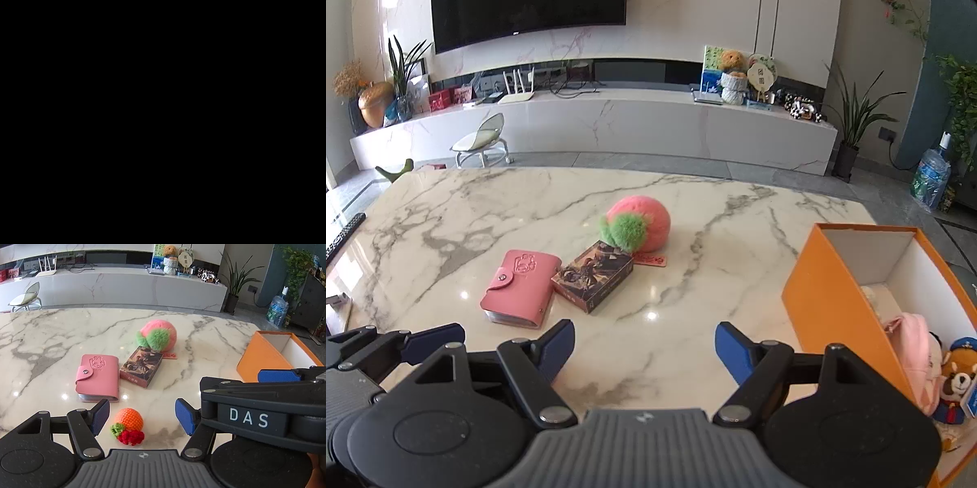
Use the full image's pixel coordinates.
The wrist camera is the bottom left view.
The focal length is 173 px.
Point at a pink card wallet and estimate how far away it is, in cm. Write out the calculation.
Position in the image: (97, 378)
Edges: (76, 377), (119, 378)
Apparent span = √((119 − 76)² + (378 − 377)²) = 43 px
Actual span ≈ 7.8 cm
Depth = focal length × actual span ÷ apparent span = 173 × 7.8 ÷ 43 = 31.4 cm
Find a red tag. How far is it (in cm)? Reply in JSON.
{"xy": [169, 355], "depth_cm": 39.4}
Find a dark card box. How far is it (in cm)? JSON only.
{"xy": [141, 367], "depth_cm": 32.4}
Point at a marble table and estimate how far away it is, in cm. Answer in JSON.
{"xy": [27, 345], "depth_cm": 36.8}
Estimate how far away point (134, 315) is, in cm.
53.0
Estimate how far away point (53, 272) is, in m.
1.28
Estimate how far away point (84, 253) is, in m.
1.38
